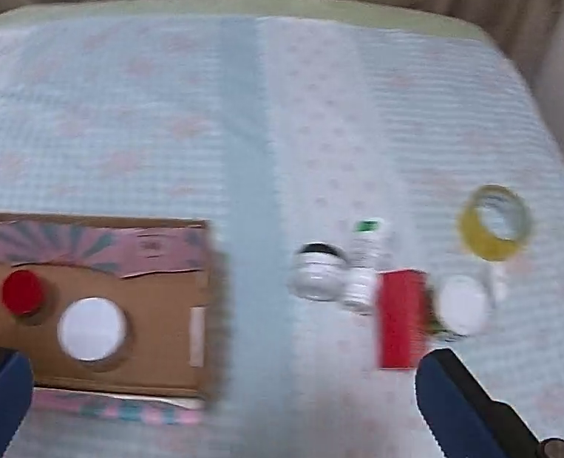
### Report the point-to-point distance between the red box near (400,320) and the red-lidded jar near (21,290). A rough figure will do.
16 inches

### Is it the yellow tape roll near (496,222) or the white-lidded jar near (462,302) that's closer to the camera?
The white-lidded jar

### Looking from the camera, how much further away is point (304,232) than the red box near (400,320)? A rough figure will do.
4 inches

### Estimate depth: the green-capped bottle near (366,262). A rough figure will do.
19 inches

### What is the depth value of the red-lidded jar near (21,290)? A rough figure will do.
17 inches

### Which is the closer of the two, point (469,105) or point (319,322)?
Point (319,322)

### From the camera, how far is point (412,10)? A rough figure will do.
32 inches

